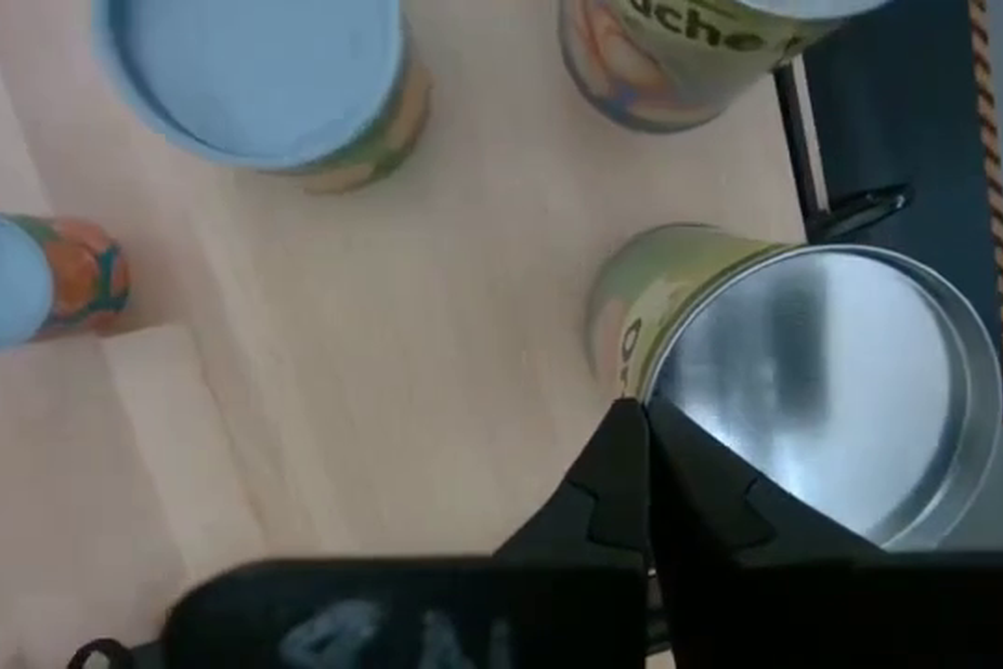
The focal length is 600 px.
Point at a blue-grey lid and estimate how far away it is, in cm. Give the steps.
Pixel: (257, 77)
Opposite edges: (117, 84), (394, 84)
Span in the image = 394 - 117 = 277 px
Actual span: about 5.8 cm
Distance = focal length * actual span / span in the image = 600 * 5.8 / 277 = 12.6 cm
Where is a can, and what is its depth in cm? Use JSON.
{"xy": [58, 277], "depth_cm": 26.9}
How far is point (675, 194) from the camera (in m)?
0.204
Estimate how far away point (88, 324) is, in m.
0.300
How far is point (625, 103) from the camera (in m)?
0.178
